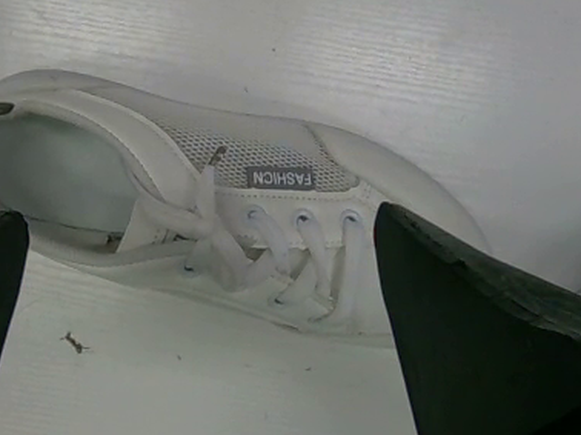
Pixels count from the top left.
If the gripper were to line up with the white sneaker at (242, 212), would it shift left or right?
Right, as far as I can tell.
